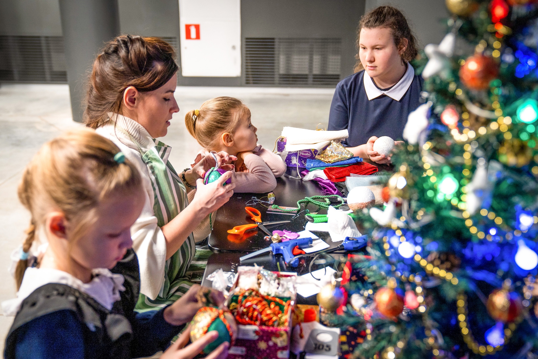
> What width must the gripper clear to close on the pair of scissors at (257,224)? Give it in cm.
6.2 cm
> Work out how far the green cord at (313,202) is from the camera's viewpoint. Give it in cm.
201.6 cm
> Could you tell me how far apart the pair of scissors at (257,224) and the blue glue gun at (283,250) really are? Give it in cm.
20.0 cm
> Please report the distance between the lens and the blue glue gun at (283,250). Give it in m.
1.685 m
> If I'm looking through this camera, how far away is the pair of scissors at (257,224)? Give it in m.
1.862 m
